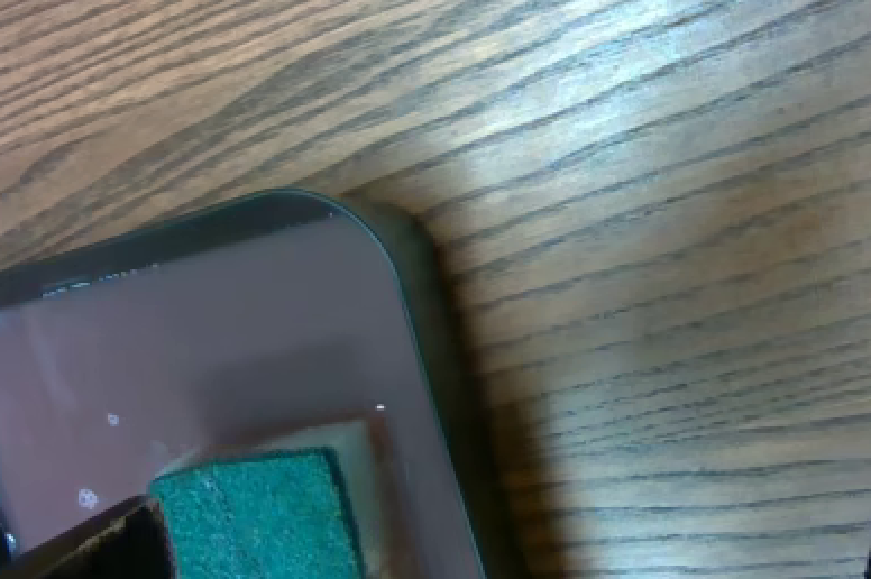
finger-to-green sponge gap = 0.109 m
